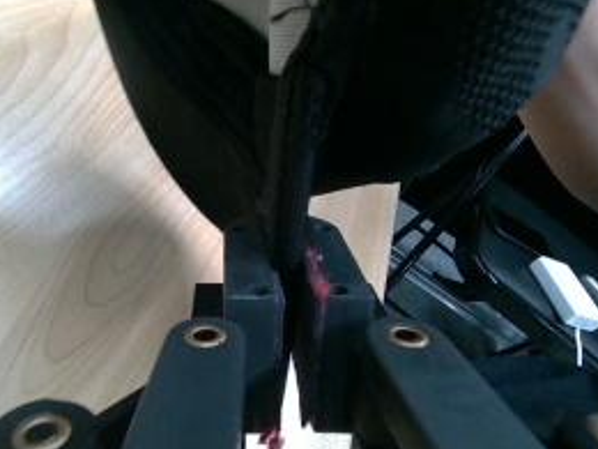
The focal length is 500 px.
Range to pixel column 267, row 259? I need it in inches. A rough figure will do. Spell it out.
four inches
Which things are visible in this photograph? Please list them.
The photograph shows a gripper, a dark fabric item, a wood-grain surface, a black folding chair or frame, a white device with a cable, and part of a person's bare skin.
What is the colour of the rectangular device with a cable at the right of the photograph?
The device is white.
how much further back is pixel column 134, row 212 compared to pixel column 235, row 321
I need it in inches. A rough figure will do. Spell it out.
seven inches
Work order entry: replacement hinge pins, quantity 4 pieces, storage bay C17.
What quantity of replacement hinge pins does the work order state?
4 pieces
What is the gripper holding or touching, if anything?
A black fabric item
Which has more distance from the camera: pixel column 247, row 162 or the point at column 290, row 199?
pixel column 247, row 162
